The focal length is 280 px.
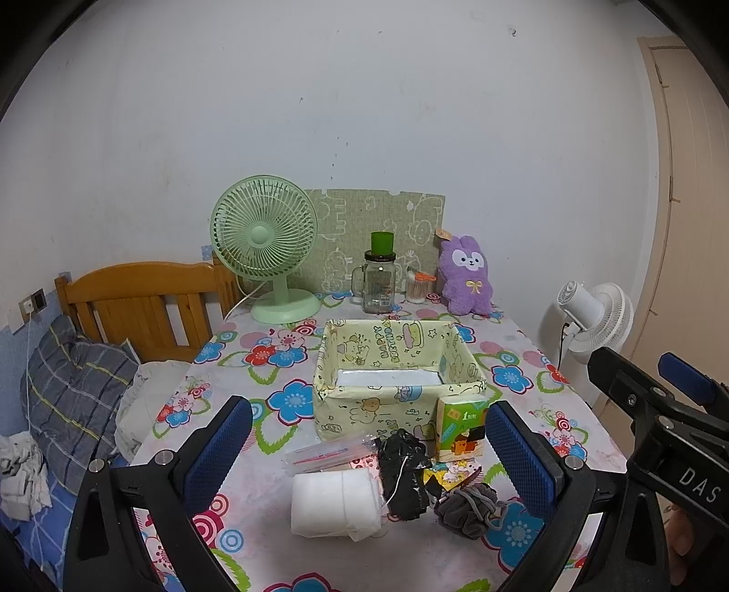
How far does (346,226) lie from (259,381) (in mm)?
461

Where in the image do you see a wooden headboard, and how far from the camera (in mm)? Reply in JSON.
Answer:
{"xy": [137, 303], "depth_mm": 701}

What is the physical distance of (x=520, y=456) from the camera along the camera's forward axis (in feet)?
0.243

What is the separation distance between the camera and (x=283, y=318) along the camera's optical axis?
612 millimetres

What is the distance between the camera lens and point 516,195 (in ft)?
2.255

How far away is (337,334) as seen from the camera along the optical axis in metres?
0.418

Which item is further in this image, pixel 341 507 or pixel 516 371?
pixel 516 371

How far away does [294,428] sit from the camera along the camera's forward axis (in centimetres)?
34.6

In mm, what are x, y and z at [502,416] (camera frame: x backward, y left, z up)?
(-92, -51, -37)

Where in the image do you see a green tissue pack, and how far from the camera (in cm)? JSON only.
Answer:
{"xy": [459, 425], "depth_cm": 26.6}

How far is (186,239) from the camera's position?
66.9cm

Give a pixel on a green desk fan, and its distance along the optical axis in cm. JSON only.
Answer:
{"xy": [267, 246], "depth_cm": 48.9}

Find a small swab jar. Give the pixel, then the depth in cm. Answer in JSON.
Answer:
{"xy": [417, 288], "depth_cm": 71.0}

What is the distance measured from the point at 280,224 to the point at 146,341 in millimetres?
736

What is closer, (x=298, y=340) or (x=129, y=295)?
(x=298, y=340)

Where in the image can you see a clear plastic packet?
(328,453)

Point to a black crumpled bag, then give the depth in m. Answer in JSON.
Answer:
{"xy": [405, 474], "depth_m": 0.243}

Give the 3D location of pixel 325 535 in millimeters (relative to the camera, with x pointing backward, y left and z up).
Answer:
(-208, 40, -209)

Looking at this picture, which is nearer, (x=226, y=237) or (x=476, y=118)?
(x=226, y=237)

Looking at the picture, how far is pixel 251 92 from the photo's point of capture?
20.04 inches

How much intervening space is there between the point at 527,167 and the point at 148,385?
117.2cm

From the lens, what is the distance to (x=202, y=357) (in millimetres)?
472

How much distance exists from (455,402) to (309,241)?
1.331 ft
